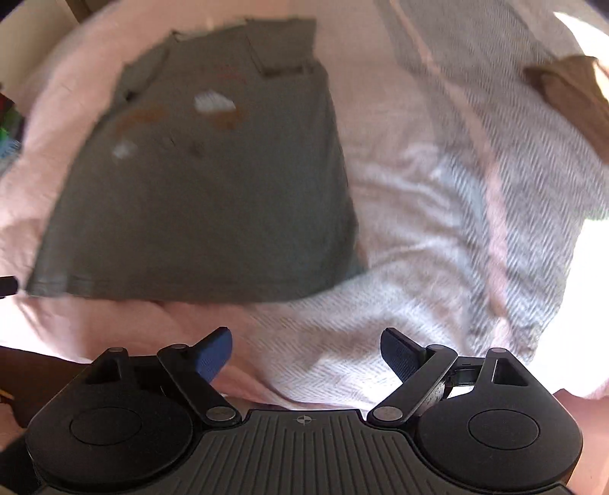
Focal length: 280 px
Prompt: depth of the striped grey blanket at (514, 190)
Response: 248 mm

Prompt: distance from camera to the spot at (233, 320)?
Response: 268 mm

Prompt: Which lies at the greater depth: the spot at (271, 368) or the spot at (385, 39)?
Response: the spot at (385, 39)

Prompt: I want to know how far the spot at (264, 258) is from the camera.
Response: 279 mm

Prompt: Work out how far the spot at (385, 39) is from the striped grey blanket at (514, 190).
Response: 385 mm

